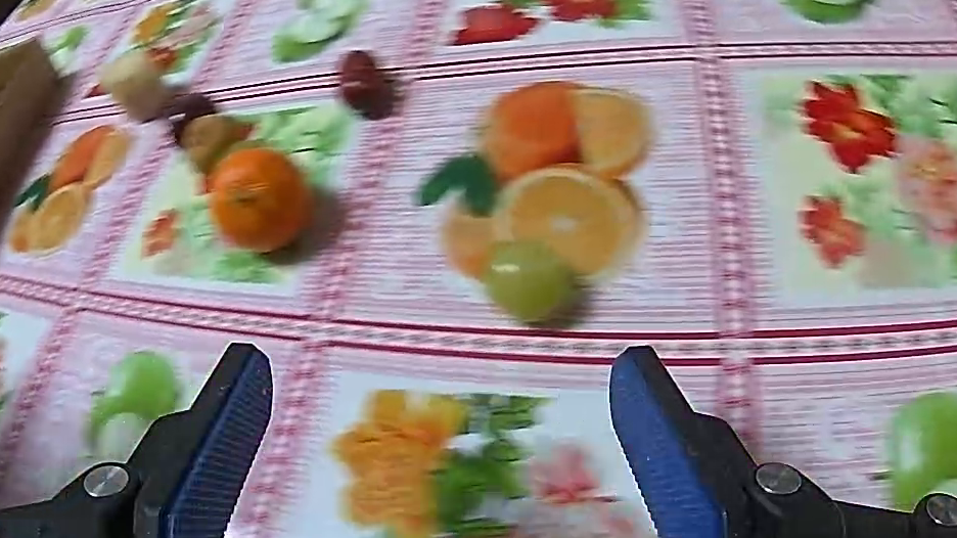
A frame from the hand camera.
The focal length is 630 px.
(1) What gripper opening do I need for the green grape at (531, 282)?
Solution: 2.5 cm
